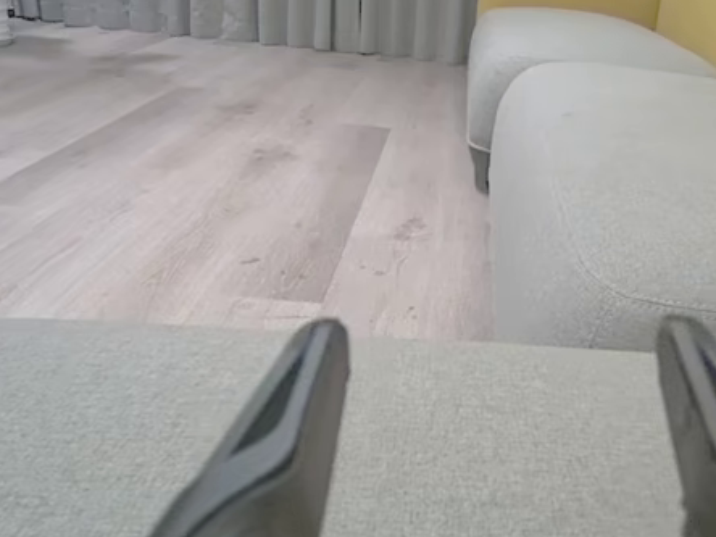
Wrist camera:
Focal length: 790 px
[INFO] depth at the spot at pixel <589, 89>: 1185 mm
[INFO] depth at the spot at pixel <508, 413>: 338 mm
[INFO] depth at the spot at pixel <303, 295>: 1298 mm
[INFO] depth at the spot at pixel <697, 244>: 606 mm
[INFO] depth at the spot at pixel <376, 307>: 1267 mm
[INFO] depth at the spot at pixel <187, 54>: 3233 mm
